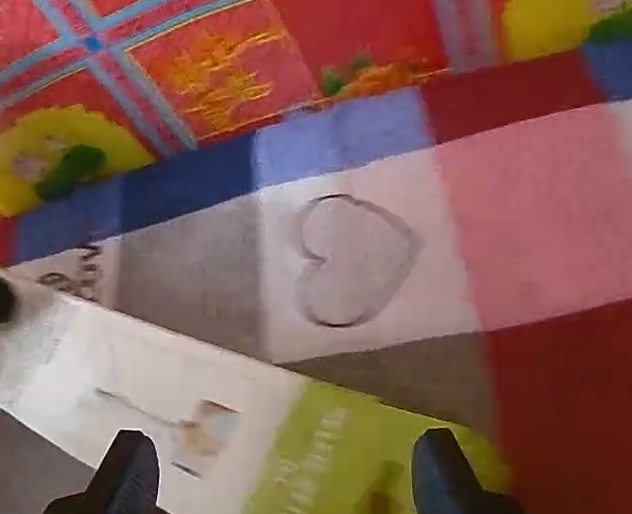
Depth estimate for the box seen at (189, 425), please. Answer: 16.2 cm
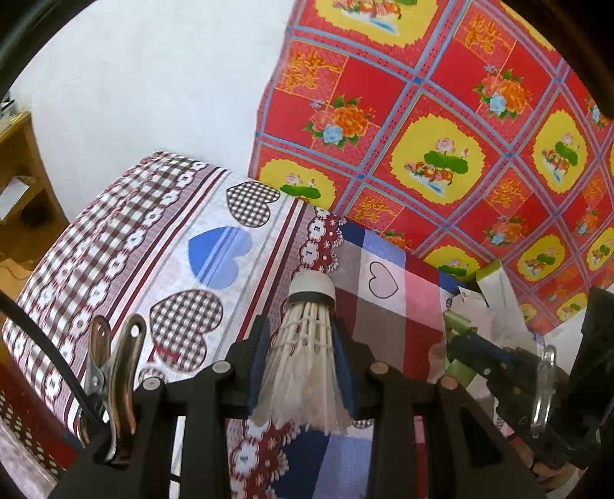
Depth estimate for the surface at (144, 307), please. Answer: 19.1 cm
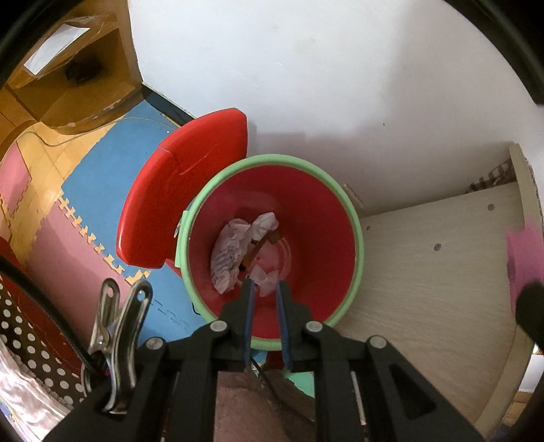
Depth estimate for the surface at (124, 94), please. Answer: 54.0 cm
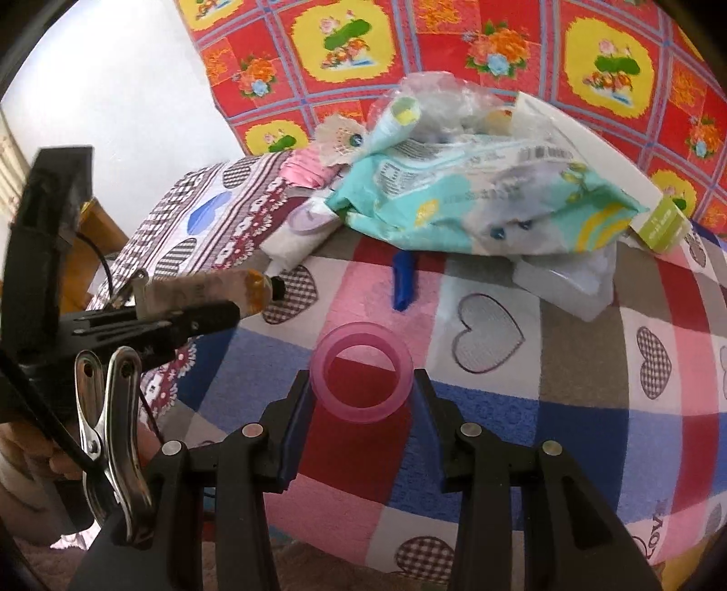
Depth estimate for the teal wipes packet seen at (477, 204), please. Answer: 12.9 cm
